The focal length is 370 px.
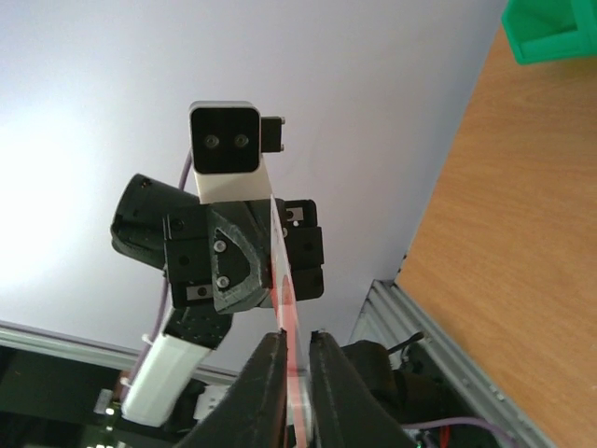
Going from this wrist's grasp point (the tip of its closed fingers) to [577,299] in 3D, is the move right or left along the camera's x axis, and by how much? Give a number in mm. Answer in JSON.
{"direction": "right", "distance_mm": 268}

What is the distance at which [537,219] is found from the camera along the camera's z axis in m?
0.417

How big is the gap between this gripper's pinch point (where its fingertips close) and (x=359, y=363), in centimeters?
38.3

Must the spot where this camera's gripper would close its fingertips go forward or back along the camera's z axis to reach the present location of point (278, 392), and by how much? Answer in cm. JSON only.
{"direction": "back", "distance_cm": 2.9}

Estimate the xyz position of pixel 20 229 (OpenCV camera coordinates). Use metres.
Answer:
(-0.484, 0.014, 0.638)

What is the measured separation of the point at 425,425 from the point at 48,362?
2.751 ft

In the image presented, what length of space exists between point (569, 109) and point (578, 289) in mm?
211

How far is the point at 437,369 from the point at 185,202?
16.14 inches

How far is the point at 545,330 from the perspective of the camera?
1.207 ft

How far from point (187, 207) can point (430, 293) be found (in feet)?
1.529

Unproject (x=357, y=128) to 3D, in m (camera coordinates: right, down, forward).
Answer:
(0.116, -0.174, 0.685)

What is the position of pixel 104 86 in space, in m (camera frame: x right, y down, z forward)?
(-0.317, -0.223, 0.601)

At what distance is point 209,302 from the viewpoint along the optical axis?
24.0 centimetres

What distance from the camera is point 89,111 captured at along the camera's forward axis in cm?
60.7

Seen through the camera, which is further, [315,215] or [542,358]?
[542,358]

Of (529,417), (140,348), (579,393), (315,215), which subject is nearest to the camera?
(315,215)

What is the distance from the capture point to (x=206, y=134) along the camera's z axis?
0.710 feet

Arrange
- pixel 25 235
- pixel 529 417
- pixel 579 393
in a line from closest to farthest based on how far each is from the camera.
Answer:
pixel 579 393, pixel 529 417, pixel 25 235

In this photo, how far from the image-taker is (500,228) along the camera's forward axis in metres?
0.470

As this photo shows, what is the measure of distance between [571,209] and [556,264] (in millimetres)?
60

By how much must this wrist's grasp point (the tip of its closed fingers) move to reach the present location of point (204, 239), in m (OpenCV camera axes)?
(-0.058, -0.023, 0.136)

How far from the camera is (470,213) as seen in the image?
53.7cm

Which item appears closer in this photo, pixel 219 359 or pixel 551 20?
pixel 551 20

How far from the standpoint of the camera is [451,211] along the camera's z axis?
0.585m

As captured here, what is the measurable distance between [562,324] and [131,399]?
466 mm

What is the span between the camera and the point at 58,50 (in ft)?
1.893
